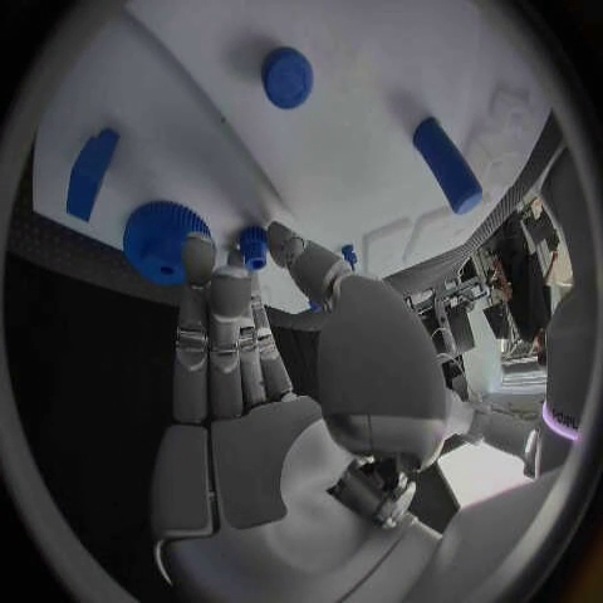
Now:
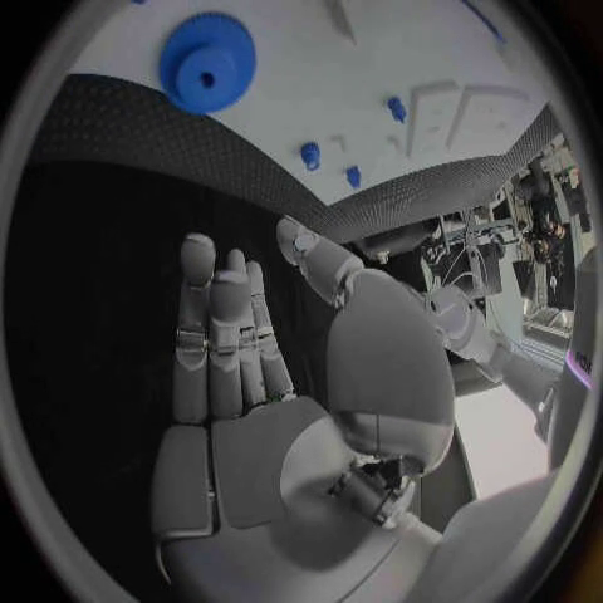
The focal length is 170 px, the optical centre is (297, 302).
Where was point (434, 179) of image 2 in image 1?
[394, 280]
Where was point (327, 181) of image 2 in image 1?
[290, 302]
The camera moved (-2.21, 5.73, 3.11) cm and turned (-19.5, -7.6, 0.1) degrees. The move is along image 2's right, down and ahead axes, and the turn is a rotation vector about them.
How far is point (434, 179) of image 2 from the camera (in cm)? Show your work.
Same point in image 1: (394, 280)
Lens distortion: too large to triangulate
Estimated depth ≈ 24.5 cm
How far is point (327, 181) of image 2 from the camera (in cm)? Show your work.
Same point in image 1: (290, 302)
Lens distortion: too large to triangulate
Estimated depth ≈ 24.3 cm
